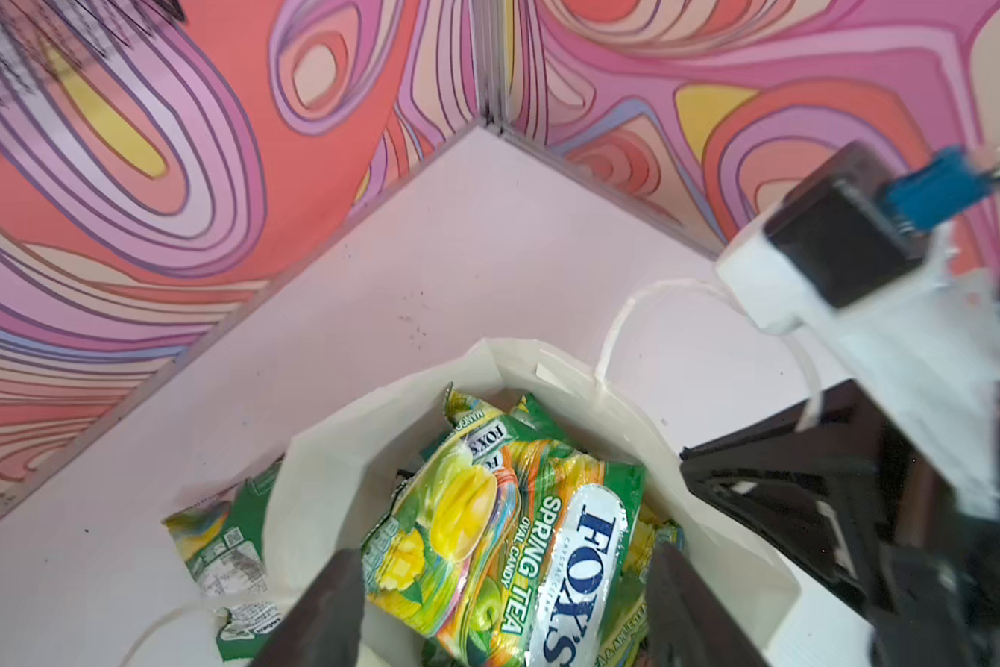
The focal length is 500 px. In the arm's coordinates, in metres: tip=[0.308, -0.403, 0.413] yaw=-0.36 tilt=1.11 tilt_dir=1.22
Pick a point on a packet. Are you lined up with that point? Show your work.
Packet: at (494, 553)
Spot straight below the gripper: (502, 654)
Error right in the image: about -0.003 m
Error up in the image: about 0.043 m
Image right, in the arm's axes = (cos(yaw), sin(yaw)) = (cos(-0.36), sin(-0.36)) = (0.936, -0.352)
Image up, in the arm's axes = (-sin(yaw), cos(yaw)) = (0.352, 0.936)
Move = error right * image right + error up * image up = -0.003 * (0.936, -0.352) + 0.043 * (0.352, 0.936) = (0.012, 0.041) m
Target = tip + move = (0.308, -0.403) + (0.012, 0.041) = (0.320, -0.362) m
Distance to move = sqrt(0.012^2 + 0.041^2) = 0.043 m
Lined up (within 0.02 m)? 0.043 >= 0.02, so no
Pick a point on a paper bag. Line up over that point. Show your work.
Paper bag: at (345, 456)
Spot straight below the gripper: (502, 654)
Error right in the image: about -0.090 m
Error up in the image: about 0.090 m
Image right, in the arm's axes = (cos(yaw), sin(yaw)) = (cos(-0.36), sin(-0.36)) = (0.936, -0.352)
Image up, in the arm's axes = (-sin(yaw), cos(yaw)) = (0.352, 0.936)
Move = error right * image right + error up * image up = -0.090 * (0.936, -0.352) + 0.090 * (0.352, 0.936) = (-0.053, 0.116) m
Target = tip + move = (0.308, -0.403) + (-0.053, 0.116) = (0.255, -0.287) m
Distance to move = sqrt((-0.053)^2 + 0.116^2) = 0.128 m
Lined up already (within 0.02 m)? 0.128 >= 0.02, so no
